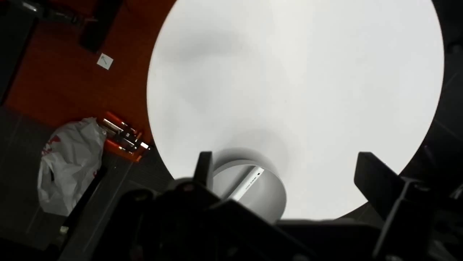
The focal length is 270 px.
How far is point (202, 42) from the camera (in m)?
0.462
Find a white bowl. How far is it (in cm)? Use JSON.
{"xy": [271, 197], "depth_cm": 54.7}
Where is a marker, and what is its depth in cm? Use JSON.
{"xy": [247, 183], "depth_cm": 50.9}
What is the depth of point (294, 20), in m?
0.477
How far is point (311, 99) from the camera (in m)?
0.532
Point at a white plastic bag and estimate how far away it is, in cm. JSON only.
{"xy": [72, 166], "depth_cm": 98.2}
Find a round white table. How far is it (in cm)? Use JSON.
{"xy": [343, 91], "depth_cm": 53.8}
